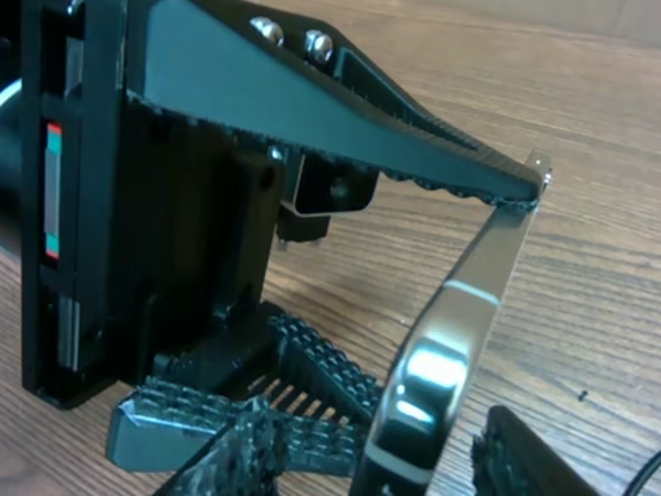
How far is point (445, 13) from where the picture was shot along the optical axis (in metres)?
0.522

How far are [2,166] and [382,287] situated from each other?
0.750 feet

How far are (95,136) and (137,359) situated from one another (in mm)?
68

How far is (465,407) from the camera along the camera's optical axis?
0.263m

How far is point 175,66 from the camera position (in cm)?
8.8

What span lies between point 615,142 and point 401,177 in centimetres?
35.6

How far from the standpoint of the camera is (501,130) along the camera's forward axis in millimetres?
396

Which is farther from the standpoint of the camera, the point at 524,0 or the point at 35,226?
the point at 524,0

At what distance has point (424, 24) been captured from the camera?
0.512 meters

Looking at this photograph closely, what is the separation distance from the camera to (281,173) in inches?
6.46

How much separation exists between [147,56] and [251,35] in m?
0.018

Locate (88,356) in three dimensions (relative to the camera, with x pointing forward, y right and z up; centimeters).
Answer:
(13.3, -6.0, -2.7)

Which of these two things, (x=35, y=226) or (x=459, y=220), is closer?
(x=35, y=226)

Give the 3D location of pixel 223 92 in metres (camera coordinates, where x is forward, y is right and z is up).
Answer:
(0.089, -0.018, 0.027)

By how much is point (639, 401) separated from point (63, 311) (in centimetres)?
26.6

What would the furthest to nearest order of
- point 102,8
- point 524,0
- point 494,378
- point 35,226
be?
point 524,0
point 494,378
point 35,226
point 102,8

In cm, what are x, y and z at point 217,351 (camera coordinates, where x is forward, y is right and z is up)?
(15.2, -3.2, -3.0)

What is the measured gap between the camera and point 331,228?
35.5 centimetres

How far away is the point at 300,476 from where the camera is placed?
0.255 metres

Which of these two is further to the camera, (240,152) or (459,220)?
(459,220)

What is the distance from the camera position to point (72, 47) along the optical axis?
0.097m

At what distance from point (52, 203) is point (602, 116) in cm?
41.1

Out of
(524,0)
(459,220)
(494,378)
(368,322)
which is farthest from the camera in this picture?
(524,0)
